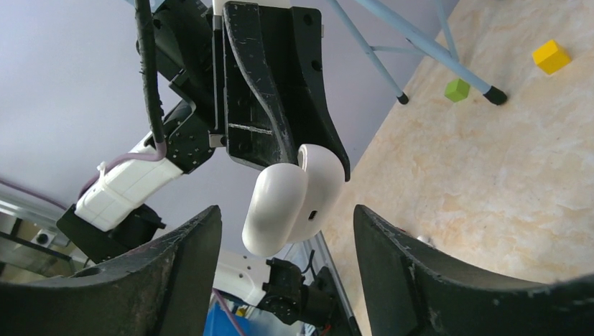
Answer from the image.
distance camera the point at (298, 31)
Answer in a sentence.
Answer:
In this image, the depth of the point at (298, 31) is roughly 8.0 inches.
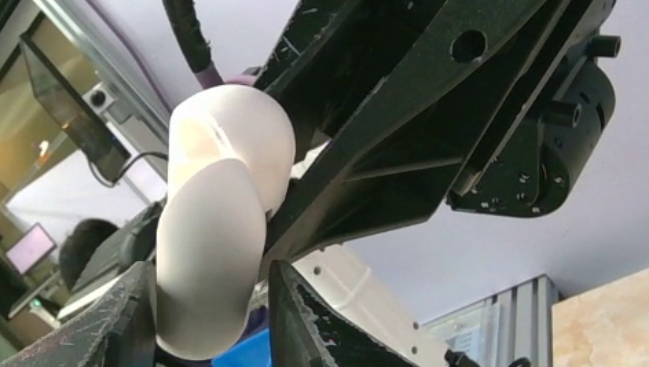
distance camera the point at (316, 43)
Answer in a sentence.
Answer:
In this image, the depth of the point at (316, 43) is roughly 6.6 inches.
